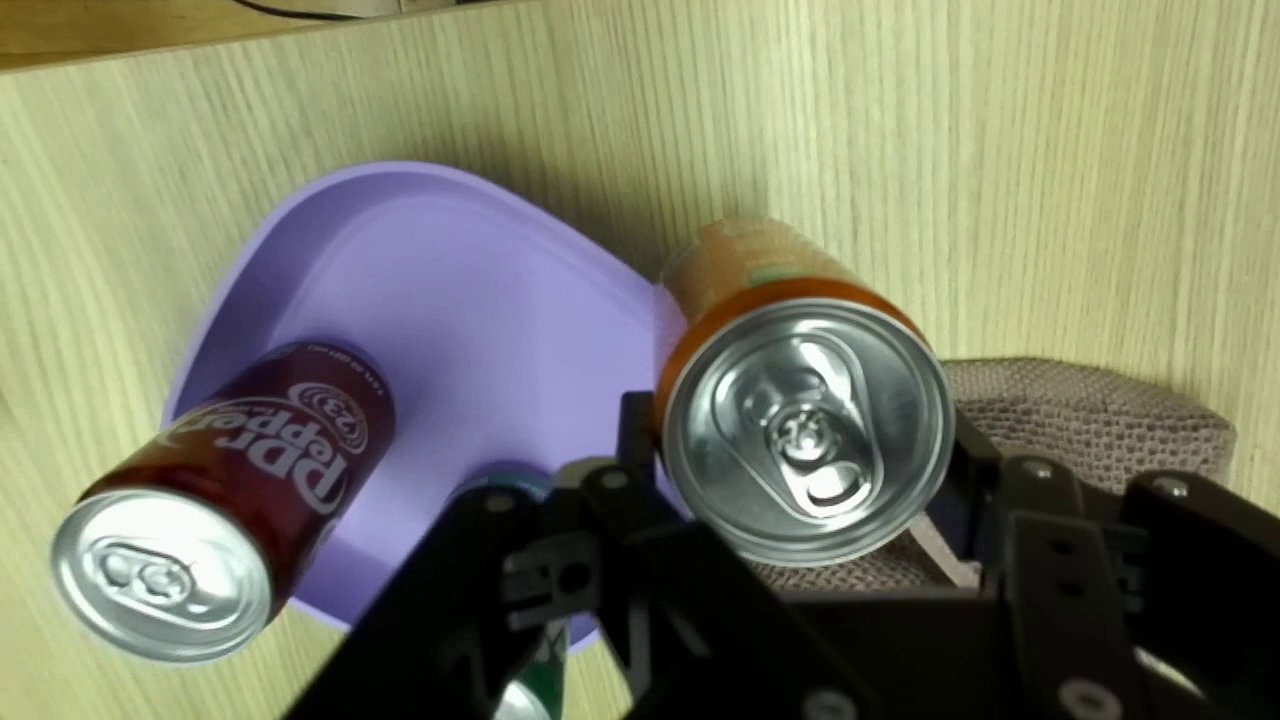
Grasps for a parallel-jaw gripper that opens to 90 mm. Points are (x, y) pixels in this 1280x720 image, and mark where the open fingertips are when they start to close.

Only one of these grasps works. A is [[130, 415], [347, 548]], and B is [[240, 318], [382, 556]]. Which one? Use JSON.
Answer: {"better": "A", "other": "slips"}

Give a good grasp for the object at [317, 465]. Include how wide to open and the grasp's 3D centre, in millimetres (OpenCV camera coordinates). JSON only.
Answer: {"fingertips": [[94, 430], [336, 585]], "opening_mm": 79, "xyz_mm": [-124, 47, 212]}

